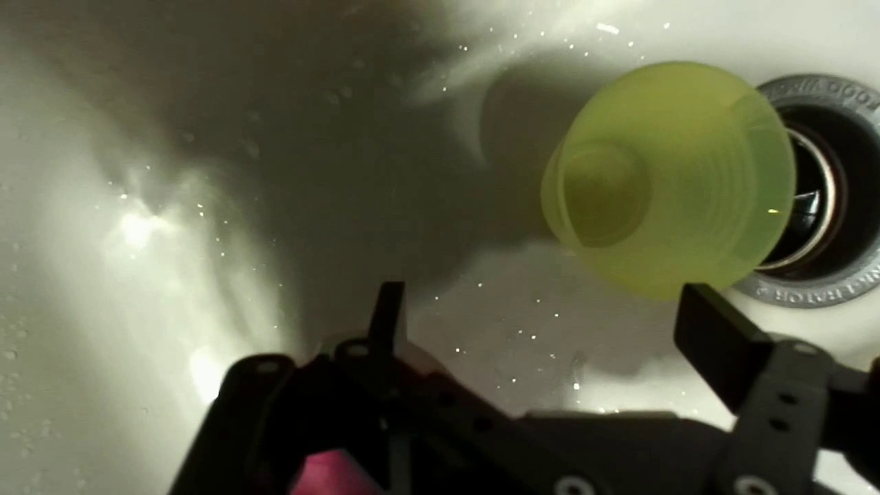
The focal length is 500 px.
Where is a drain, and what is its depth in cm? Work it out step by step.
Location: (815, 297)
Opposite edges: (804, 307), (831, 75)
Size in the image = √((831 − 804)² + (307 − 75)²) = 234 px
Real size ≈ 11.1 cm
Depth = focal length × real size / size in the image = 500 × 11.1 / 234 = 23.7 cm
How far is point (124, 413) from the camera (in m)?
0.25
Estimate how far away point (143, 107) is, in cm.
24.2
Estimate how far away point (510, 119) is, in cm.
24.2
